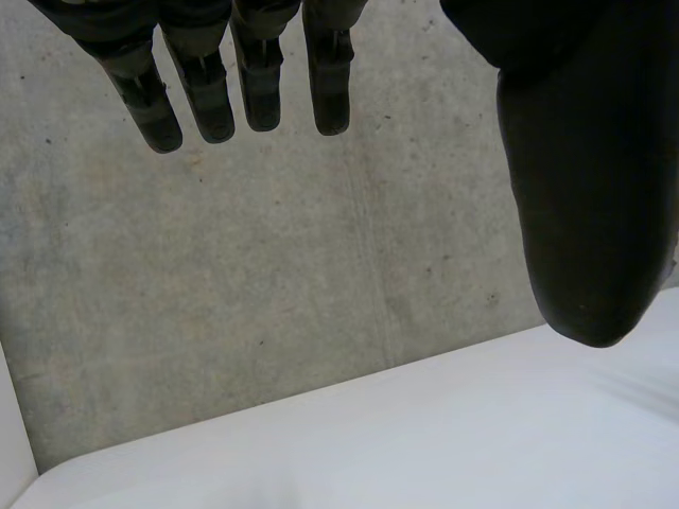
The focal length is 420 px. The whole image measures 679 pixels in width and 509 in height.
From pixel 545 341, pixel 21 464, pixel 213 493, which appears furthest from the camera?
pixel 545 341

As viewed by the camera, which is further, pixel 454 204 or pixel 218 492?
pixel 454 204

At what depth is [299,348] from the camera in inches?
27.38

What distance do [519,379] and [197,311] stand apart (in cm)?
49.1

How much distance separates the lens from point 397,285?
727 millimetres

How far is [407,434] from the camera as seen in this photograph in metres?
0.499

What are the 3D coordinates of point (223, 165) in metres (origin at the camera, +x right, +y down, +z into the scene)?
(-0.185, -0.145, 0.656)

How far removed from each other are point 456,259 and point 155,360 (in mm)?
532

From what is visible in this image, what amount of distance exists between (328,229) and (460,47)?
15.84 inches

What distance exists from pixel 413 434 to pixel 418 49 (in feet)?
2.015

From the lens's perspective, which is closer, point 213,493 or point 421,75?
point 213,493

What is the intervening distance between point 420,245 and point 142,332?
1.564 ft

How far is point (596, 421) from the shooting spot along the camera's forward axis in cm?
44.8

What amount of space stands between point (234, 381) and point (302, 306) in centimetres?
16.2

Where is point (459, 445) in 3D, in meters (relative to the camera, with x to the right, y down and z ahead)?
(0.130, 0.206, 0.453)

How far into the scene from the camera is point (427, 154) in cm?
72.7

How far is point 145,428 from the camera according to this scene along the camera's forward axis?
65.0 cm

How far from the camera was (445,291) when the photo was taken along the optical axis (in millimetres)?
747

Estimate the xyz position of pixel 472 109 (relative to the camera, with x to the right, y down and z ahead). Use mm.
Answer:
(236, -266, 742)

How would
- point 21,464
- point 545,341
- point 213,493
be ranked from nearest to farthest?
point 213,493, point 21,464, point 545,341

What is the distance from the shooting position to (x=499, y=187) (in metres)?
0.759

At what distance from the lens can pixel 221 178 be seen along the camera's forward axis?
25.82 inches
